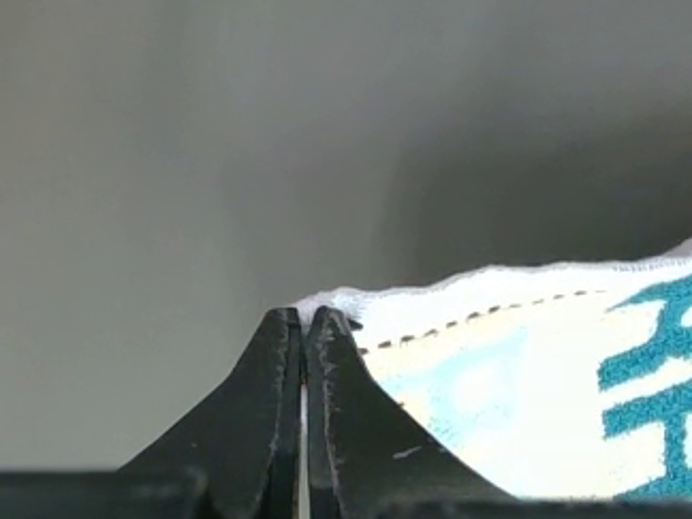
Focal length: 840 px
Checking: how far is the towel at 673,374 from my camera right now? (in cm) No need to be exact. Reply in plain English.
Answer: From the lens, the towel at 673,374 is about 21 centimetres away.
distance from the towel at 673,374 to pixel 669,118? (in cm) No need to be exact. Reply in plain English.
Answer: The distance of the towel at 673,374 from pixel 669,118 is about 6 centimetres.
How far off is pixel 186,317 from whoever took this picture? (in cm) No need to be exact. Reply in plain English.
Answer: The distance from the camera to pixel 186,317 is 20 centimetres.
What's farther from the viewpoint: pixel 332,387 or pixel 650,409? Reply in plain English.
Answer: Between pixel 332,387 and pixel 650,409, the more distant from the lens is pixel 650,409.
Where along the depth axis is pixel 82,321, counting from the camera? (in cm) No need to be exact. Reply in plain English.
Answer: Measured from the camera, pixel 82,321 is 20 centimetres away.
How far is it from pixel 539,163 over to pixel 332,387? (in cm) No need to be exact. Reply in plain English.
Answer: Measured point to point, pixel 539,163 and pixel 332,387 are 11 centimetres apart.
